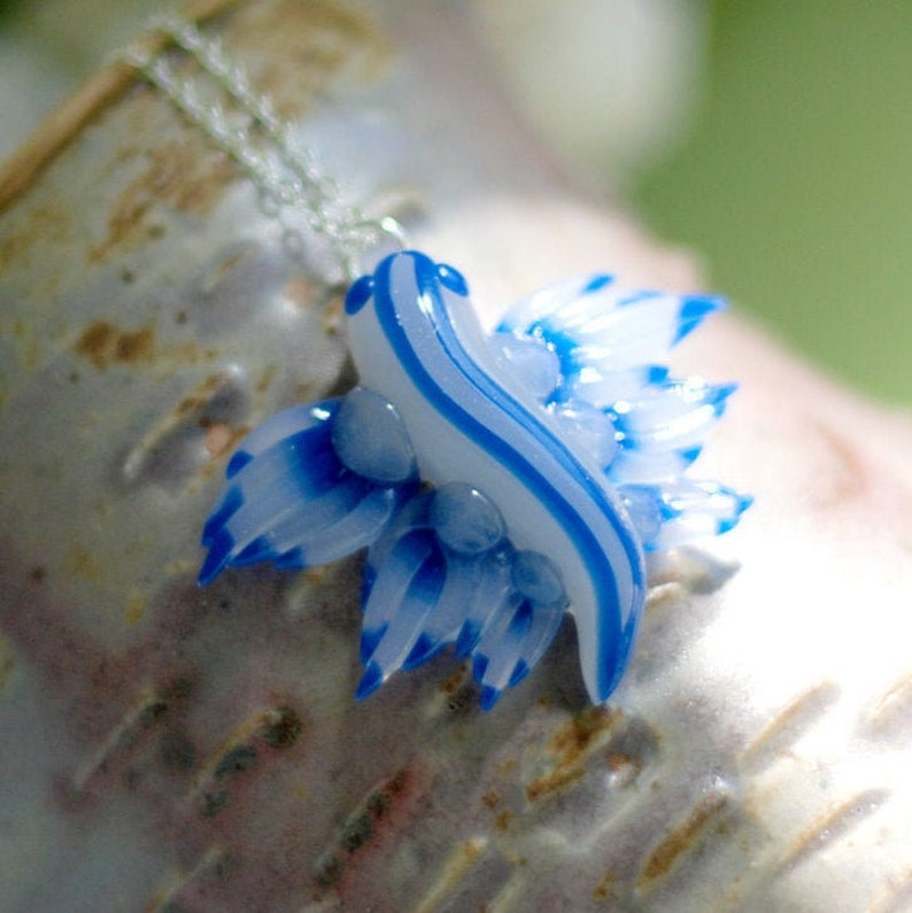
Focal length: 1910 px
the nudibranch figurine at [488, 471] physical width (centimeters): 3
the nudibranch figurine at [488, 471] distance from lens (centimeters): 11
